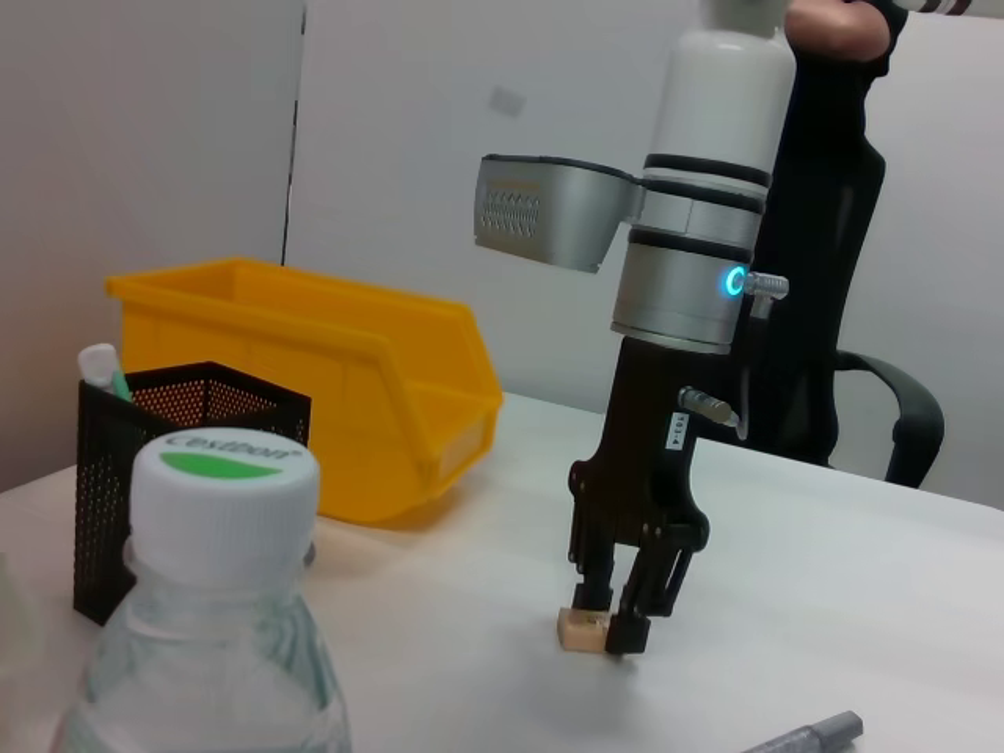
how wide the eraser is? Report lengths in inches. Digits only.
0.9

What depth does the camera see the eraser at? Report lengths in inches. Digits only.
18.3

